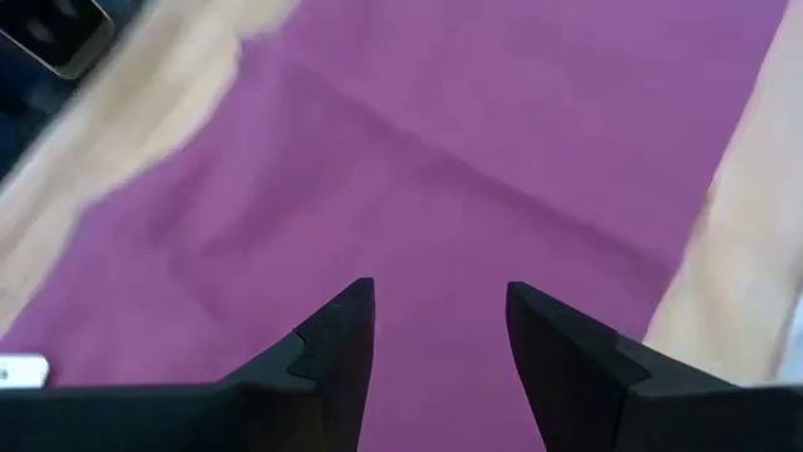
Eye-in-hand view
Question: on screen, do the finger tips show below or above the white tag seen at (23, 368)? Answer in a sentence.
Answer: In the 2D image, the finger tips are above the white tag seen at (23, 368).

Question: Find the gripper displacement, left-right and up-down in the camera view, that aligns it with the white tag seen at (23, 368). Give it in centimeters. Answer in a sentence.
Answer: To aim the arm at the white tag seen at (23, 368), jog it 17.1 centimeters to the left and 5.8 centimeters down.

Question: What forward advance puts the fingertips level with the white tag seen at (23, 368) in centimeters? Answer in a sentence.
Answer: The axial distance from the jaws to the white tag seen at (23, 368) is 4.1 centimeters.

